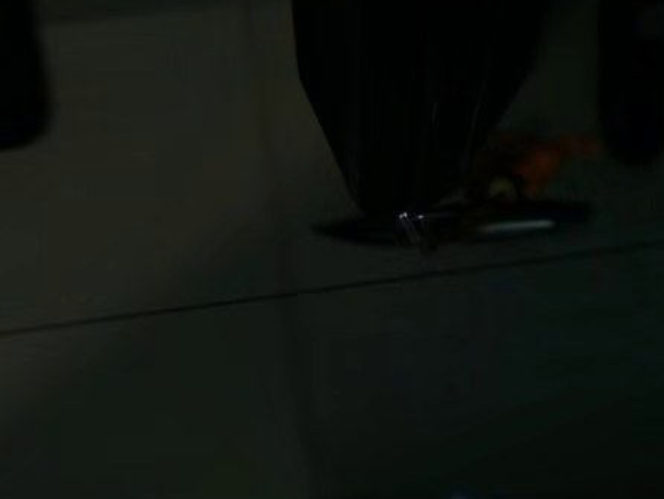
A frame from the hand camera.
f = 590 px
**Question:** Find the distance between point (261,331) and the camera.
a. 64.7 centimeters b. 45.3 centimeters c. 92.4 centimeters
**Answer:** a. 64.7 centimeters

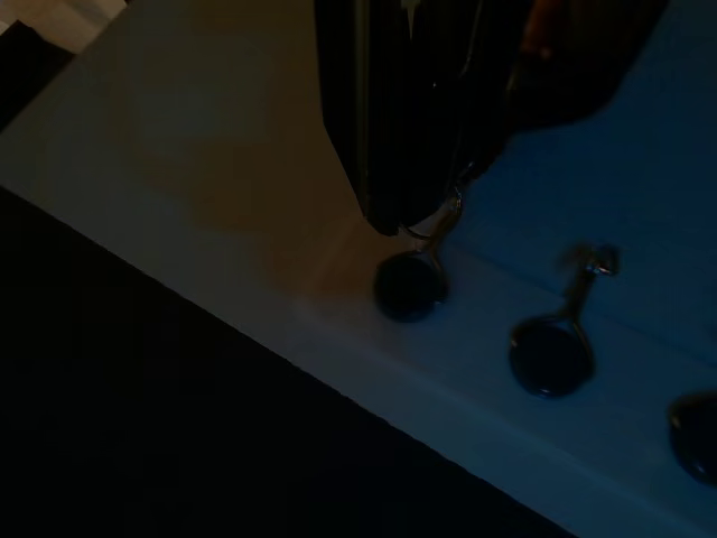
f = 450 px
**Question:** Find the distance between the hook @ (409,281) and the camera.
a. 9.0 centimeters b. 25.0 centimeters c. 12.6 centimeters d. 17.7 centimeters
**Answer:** c. 12.6 centimeters

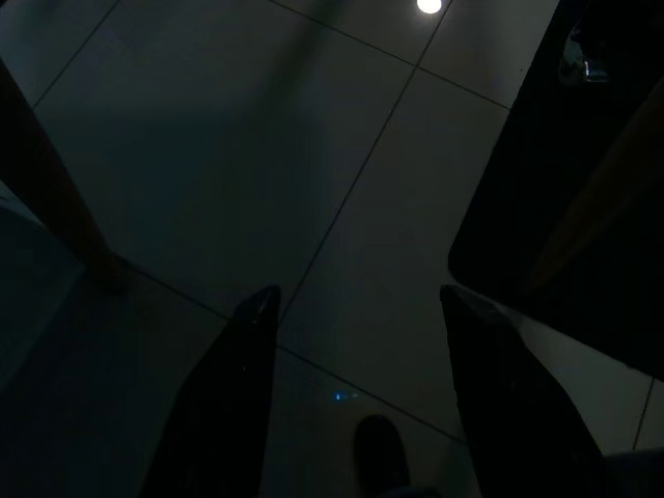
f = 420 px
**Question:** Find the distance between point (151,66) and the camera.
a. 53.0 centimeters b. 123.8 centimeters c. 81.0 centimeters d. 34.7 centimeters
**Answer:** c. 81.0 centimeters

